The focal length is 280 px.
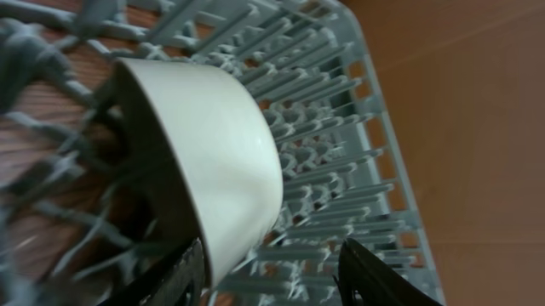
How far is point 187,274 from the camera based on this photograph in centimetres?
8.0

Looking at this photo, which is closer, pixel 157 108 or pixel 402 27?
pixel 157 108

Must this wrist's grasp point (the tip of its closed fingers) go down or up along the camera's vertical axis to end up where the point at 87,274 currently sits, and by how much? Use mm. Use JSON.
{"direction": "down", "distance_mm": 38}

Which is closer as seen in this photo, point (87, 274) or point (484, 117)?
point (87, 274)

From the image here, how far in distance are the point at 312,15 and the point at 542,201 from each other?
1.563 feet

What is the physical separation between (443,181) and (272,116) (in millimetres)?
400

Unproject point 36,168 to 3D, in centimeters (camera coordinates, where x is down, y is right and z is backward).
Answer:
(1.0, -13.4, -15.7)

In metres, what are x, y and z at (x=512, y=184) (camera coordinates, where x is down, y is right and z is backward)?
(0.055, 0.414, -0.467)

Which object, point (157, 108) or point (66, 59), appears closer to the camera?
point (157, 108)

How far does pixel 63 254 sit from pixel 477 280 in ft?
2.12

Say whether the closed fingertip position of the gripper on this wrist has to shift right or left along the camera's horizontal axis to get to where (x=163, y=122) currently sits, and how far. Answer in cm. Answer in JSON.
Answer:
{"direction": "left", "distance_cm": 3.8}

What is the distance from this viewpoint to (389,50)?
559 mm

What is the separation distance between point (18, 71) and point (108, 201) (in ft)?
0.30

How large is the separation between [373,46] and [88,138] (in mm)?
560

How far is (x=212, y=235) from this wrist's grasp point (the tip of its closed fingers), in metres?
0.02

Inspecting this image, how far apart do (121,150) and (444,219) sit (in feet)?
1.88

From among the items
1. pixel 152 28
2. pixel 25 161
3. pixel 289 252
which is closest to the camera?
pixel 25 161

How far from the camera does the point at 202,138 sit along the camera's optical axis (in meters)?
0.11

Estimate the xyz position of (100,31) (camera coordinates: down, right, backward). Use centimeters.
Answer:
(-8.8, -12.4, -20.0)

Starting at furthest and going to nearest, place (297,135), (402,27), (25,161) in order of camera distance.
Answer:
(402,27) > (297,135) > (25,161)

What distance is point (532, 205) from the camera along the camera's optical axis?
455 mm

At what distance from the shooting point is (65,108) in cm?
17.5

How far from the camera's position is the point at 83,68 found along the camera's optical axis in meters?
0.19

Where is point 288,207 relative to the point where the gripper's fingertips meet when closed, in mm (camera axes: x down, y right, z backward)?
(31, 21, -230)

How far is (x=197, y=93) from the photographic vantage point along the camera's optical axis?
0.12m

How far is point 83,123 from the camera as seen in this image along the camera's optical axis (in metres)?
0.18

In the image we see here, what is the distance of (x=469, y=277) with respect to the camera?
519 mm
